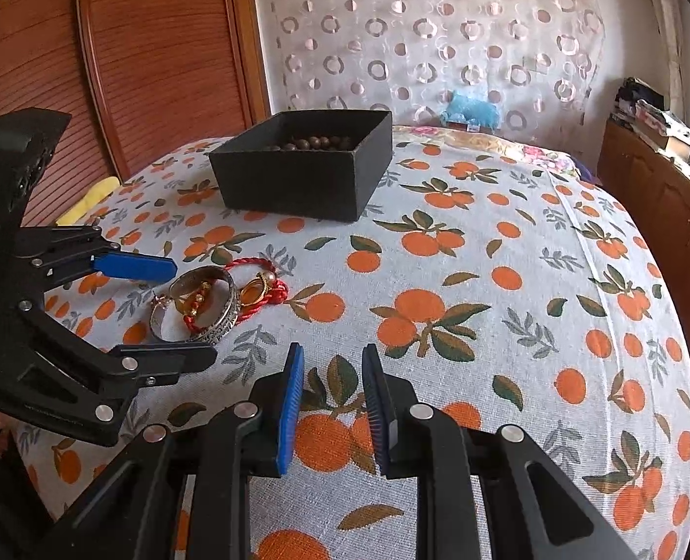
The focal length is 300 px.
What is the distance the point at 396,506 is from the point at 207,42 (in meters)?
1.417

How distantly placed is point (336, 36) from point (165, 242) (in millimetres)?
2129

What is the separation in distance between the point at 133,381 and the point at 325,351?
0.302 feet

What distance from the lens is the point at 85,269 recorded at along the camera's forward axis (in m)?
0.131

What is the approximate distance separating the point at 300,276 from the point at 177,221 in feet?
0.518

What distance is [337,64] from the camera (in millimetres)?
1731

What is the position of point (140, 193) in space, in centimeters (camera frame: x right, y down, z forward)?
(-27.2, -11.7, 32.5)

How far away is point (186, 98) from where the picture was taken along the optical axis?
877mm

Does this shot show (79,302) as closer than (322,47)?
Yes

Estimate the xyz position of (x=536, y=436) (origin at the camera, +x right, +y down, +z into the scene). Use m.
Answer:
(0.088, 0.070, 0.103)

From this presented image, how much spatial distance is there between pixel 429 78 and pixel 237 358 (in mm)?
2099

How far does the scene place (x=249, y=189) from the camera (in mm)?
233

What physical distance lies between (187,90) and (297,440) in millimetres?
1236

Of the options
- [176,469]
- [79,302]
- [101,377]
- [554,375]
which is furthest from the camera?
[79,302]

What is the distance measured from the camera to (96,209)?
1.041 feet

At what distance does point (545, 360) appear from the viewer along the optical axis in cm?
13.0

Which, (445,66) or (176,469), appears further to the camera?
(445,66)

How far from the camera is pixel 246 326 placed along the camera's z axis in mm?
161

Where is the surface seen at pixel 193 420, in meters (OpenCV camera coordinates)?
(-0.072, 0.068, 0.120)

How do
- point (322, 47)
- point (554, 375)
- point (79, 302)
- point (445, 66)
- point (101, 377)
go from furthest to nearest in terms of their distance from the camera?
point (322, 47), point (445, 66), point (79, 302), point (554, 375), point (101, 377)

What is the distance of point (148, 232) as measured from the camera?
9.76 inches

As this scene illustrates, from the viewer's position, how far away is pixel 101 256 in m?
0.141
